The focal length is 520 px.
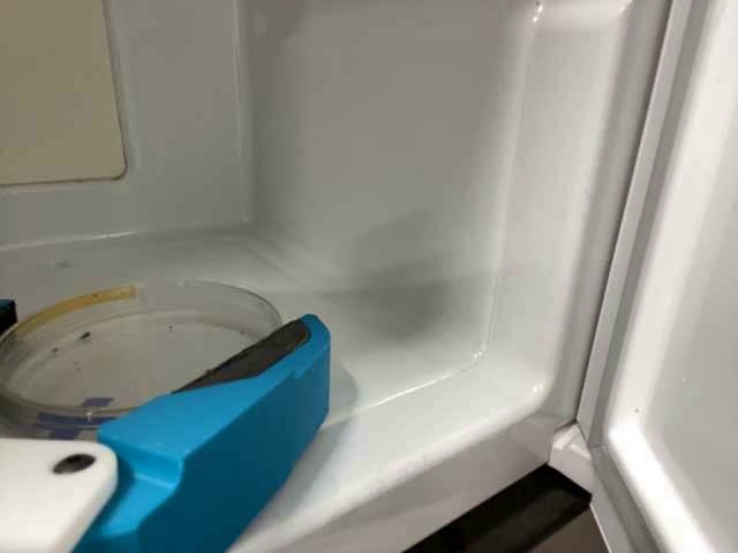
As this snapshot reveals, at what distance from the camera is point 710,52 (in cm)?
11.3

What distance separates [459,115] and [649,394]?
0.337ft

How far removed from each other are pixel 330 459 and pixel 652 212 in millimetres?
105

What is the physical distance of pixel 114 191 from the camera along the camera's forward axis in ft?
0.936

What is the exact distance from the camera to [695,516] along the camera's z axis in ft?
0.393

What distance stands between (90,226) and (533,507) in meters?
0.256

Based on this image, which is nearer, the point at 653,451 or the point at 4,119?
the point at 653,451

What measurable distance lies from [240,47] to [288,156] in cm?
6.8

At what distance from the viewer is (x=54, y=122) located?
0.260m

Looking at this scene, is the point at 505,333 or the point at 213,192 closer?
the point at 505,333

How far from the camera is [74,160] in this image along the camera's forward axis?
271 millimetres

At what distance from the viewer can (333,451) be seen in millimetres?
142

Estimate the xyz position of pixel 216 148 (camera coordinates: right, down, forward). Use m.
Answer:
(-0.089, -0.074, 0.301)

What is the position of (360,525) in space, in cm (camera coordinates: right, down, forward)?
(-0.2, 6.4, 13.3)

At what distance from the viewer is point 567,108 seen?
0.465 ft

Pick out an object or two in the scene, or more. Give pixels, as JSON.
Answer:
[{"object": "clear petri dish", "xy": [127, 346]}]

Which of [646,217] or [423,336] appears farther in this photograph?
[423,336]

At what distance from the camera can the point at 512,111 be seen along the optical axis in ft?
0.515
